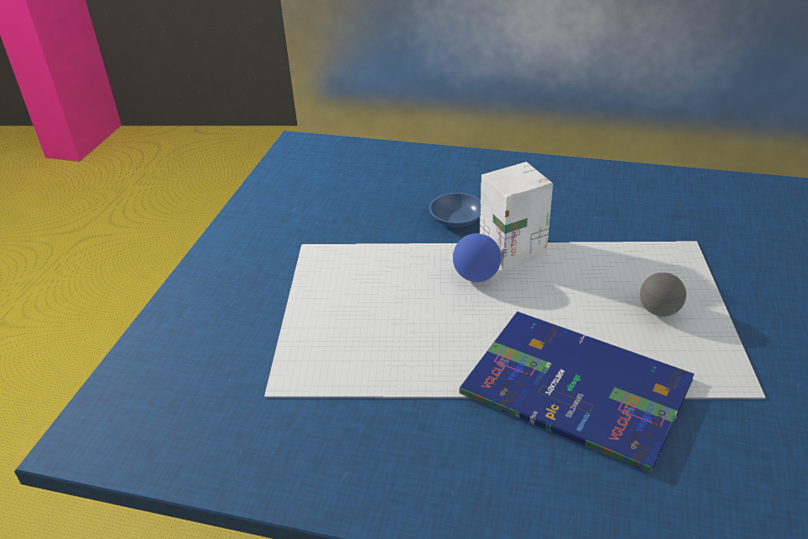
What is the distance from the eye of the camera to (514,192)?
1.027 m

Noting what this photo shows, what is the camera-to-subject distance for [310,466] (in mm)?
841

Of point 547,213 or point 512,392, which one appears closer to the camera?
point 512,392

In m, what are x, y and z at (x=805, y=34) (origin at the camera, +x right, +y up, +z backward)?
(0.628, 0.367, -1.214)

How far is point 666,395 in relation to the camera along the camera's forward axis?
34.80 inches

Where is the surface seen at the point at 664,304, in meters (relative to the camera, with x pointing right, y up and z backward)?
(0.325, -0.044, -0.971)

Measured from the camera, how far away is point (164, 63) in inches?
133.58

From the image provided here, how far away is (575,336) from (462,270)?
0.577 feet

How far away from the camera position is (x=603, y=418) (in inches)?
33.87

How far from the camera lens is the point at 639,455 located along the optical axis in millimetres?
819

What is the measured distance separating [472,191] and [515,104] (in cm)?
24.1

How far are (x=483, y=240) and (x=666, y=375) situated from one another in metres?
0.289

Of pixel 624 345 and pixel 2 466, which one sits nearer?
pixel 624 345

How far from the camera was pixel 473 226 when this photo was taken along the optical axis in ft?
3.898

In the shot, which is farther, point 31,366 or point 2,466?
point 31,366

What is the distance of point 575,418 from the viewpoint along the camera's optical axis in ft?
2.827

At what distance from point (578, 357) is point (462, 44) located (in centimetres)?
66.8

